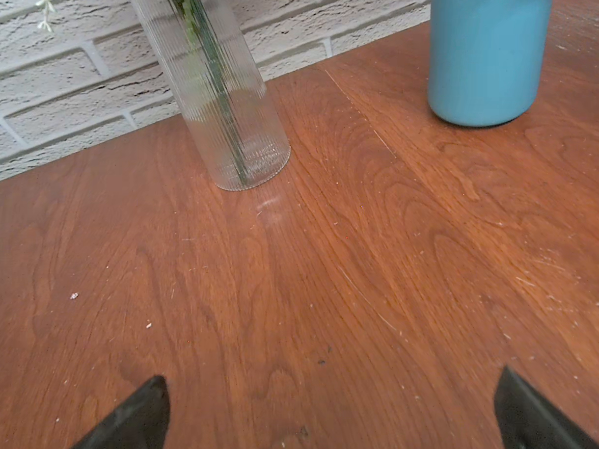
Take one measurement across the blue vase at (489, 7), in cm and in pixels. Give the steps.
Physical span ~ 9.1 cm
Opposite edges: (430, 4), (550, 12)
Span in the image = sqrt((550 - 430)**2 + (12 - 4)**2) = 120 px
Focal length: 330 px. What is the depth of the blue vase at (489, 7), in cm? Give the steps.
Depth = focal length * physical span / span in the image = 330 * 9.1 / 120 = 25.0 cm
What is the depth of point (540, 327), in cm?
18.7
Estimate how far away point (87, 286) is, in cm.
28.5
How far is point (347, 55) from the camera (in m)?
0.50
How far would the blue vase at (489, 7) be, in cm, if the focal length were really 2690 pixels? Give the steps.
Depth = focal length * physical span / span in the image = 2690 * 9.1 / 120 = 204.0 cm
